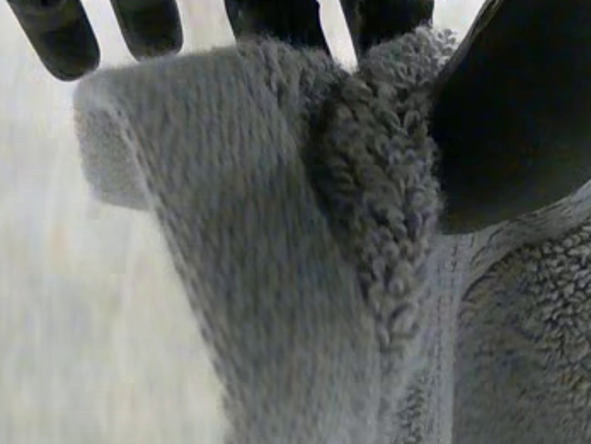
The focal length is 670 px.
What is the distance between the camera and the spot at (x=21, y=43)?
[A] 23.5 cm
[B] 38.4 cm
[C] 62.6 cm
C

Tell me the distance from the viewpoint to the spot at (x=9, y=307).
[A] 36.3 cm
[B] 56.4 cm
B

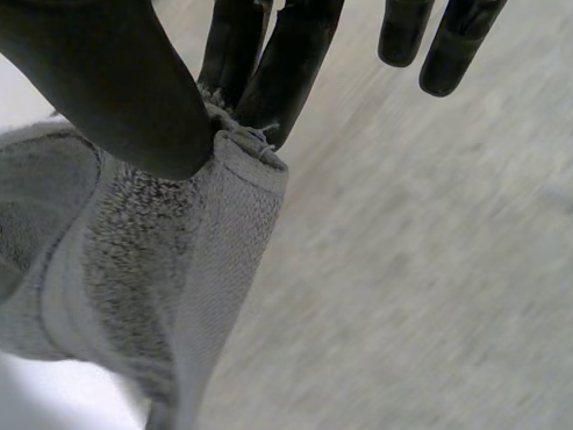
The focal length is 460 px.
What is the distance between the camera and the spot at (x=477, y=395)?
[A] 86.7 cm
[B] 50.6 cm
B

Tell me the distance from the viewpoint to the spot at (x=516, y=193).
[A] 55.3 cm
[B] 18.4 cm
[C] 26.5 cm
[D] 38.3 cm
A

